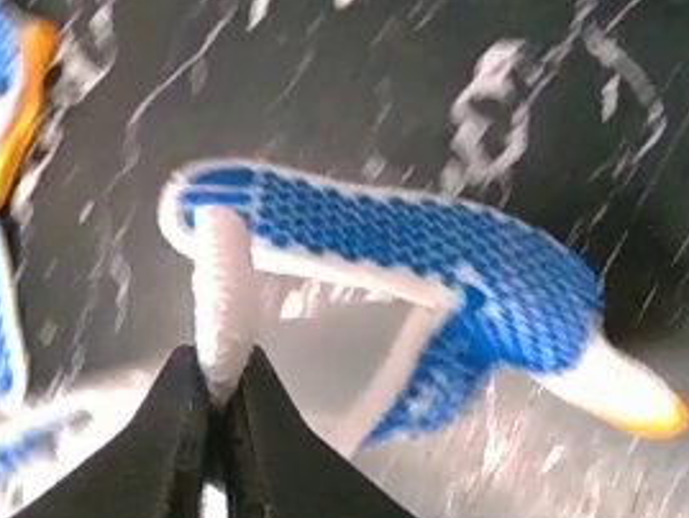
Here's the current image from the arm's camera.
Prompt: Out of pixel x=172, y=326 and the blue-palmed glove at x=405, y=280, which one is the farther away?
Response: Pixel x=172, y=326.

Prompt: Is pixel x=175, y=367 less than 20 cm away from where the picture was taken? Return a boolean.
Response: True

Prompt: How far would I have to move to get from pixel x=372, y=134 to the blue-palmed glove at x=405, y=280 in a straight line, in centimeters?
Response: 12.4 cm.

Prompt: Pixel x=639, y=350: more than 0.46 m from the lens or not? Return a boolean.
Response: False

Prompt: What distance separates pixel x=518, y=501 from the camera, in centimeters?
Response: 33.3 cm.

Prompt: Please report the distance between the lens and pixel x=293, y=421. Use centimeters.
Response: 10.9 cm.

